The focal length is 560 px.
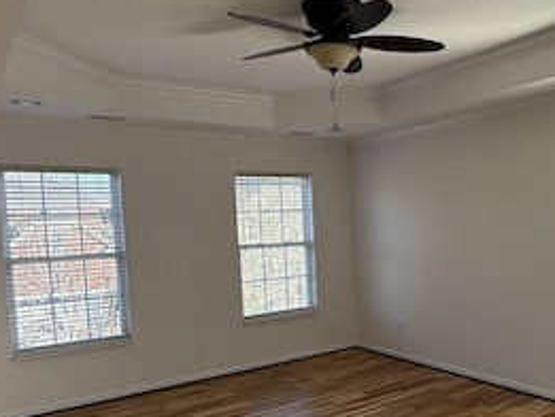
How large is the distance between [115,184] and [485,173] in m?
3.22

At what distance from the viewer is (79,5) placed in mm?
3337

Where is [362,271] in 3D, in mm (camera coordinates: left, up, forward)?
(-1025, -736, 6365)

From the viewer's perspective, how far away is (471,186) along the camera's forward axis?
15.9 ft

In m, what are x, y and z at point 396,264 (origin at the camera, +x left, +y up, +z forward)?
(-1.30, -0.61, 5.82)

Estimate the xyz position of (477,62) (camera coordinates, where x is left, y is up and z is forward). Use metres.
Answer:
(-1.55, 1.10, 4.20)

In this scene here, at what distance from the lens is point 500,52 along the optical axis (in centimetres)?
395

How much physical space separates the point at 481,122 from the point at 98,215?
3.40 metres

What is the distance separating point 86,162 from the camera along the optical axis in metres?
5.16

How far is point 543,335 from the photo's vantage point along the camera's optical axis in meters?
4.17

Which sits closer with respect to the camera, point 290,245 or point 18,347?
point 18,347

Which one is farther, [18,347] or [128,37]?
[18,347]

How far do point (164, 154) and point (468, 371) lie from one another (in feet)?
11.3

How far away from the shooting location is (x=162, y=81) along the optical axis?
5.01 metres

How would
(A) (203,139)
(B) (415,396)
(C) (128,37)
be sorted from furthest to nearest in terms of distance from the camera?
(A) (203,139) > (B) (415,396) > (C) (128,37)

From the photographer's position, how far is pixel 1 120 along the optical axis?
4.87 metres

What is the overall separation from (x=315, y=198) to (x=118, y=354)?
2536mm

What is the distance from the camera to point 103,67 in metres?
4.61

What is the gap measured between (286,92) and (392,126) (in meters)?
1.05

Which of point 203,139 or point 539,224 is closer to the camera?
point 539,224

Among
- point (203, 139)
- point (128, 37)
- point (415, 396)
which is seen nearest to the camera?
point (128, 37)

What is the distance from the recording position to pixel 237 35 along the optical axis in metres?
3.70

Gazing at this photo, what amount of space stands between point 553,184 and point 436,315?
182 cm
